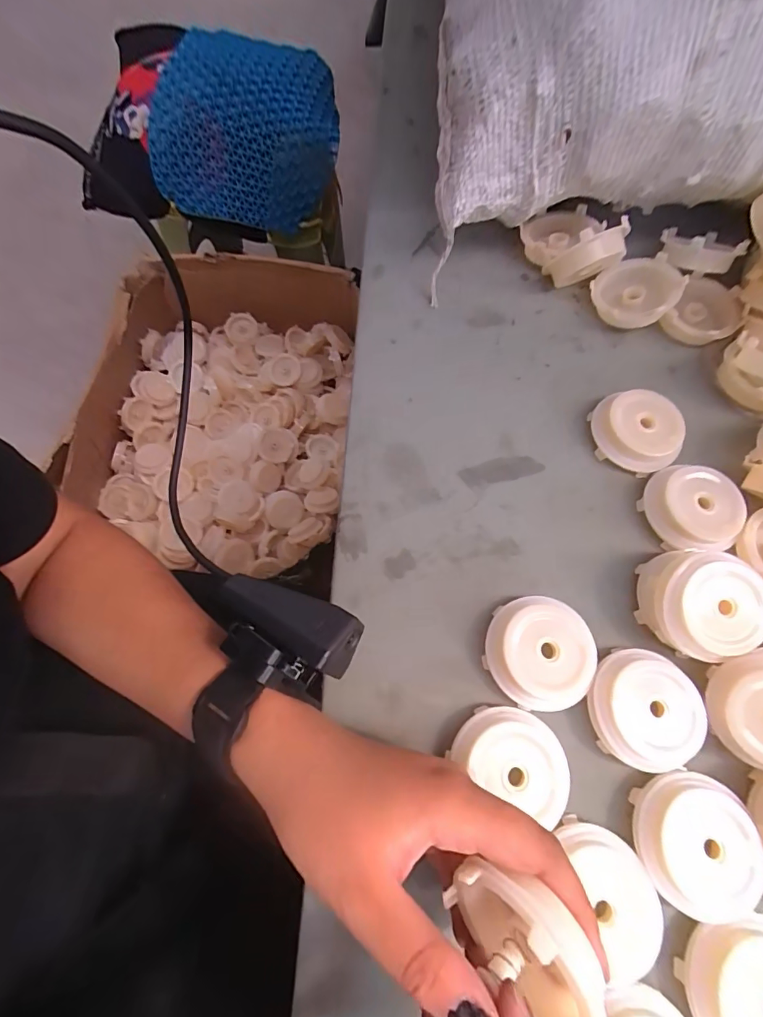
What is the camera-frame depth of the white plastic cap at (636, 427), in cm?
29.1
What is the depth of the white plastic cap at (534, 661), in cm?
24.0
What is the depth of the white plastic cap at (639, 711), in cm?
23.1
